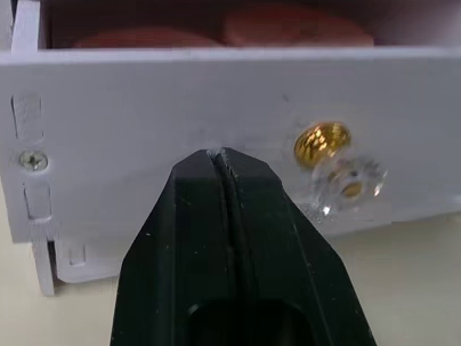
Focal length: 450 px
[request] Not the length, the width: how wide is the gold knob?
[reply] 0.014 metres
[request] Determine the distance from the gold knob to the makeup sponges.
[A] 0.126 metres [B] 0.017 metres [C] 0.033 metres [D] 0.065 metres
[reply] D
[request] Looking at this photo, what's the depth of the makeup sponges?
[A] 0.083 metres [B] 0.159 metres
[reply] B
